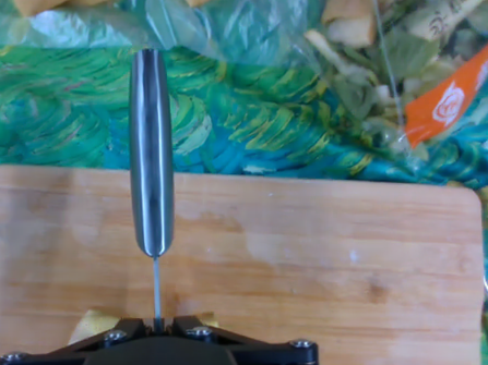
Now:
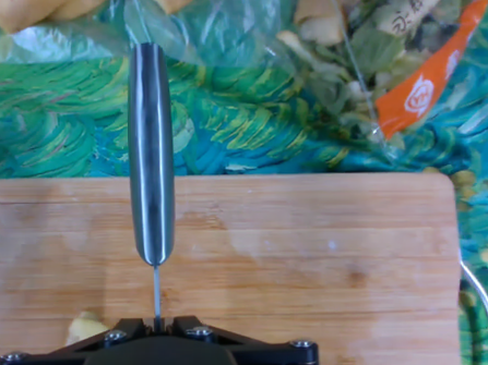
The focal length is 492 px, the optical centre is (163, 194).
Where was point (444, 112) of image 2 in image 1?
[468, 127]
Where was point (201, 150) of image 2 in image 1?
[218, 149]
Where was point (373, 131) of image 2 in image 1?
[398, 139]
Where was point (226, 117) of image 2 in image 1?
[246, 115]
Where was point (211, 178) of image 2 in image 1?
[228, 178]
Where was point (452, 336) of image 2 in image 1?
[473, 359]
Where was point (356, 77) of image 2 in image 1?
[386, 80]
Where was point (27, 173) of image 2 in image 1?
[38, 161]
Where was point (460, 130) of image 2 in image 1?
[484, 145]
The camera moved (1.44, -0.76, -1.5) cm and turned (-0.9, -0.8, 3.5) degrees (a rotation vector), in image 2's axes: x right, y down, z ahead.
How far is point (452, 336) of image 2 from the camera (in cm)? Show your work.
Match in image 1: (473, 359)
Lens distortion: small
Corrected for the turn = (473, 359) rotated by (0.9, 0.8, -3.5) degrees = (490, 332)
Disparity in x = 490 − 452 = 38 px
Pixels from centre = 490 − 163 = 327 px
Depth = (focal length × move right − pixels from centre × move ahead) ÷ disparity = (492 × 1.44 − 327 × (-1.5)) ÷ 38 = (708.48 − (-490.5)) ÷ 38 = 1198.98 ÷ 38 = 31.6 cm
